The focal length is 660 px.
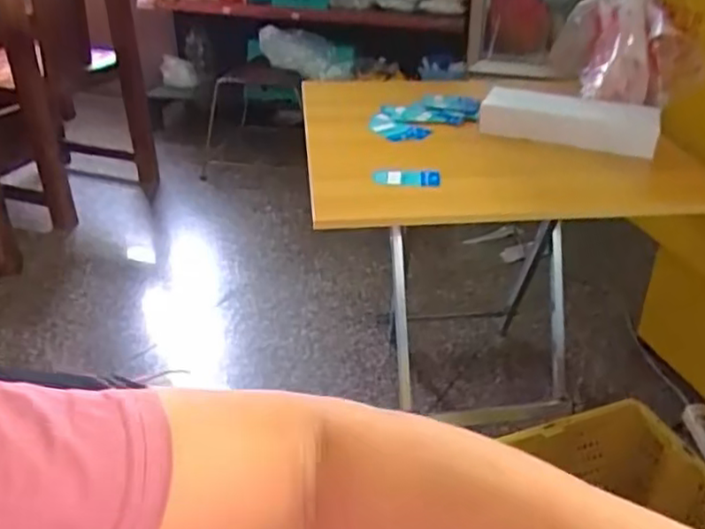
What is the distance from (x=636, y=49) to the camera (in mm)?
1049

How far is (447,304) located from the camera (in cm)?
160.6

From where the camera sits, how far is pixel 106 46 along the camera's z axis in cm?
210.1

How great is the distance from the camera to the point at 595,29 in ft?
3.62

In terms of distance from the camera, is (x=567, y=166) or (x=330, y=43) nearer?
(x=567, y=166)

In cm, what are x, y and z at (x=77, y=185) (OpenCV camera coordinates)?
(-87.2, -25.3, 221.5)

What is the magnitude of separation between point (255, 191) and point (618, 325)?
3.706 feet

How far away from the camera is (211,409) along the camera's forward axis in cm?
27.8

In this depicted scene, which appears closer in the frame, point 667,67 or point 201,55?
point 667,67

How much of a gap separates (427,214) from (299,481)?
576mm

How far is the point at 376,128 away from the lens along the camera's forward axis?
1.04 metres

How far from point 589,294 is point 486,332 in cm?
35.9

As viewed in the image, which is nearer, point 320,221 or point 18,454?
point 18,454

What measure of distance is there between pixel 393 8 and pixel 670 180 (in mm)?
1444

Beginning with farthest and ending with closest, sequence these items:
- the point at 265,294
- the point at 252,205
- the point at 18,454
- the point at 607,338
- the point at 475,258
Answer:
the point at 252,205
the point at 475,258
the point at 265,294
the point at 607,338
the point at 18,454

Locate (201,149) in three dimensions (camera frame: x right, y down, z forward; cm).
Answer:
(-54.8, -42.3, 249.6)

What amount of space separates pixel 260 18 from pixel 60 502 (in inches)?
83.33

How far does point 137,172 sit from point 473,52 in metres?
1.14

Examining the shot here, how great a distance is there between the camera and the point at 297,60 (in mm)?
2136

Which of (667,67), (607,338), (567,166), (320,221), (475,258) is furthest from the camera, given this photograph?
(475,258)

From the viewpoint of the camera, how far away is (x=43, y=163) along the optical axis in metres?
1.97

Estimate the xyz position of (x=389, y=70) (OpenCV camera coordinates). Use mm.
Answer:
(126, -642, 2190)

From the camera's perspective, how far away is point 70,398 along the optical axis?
246 millimetres
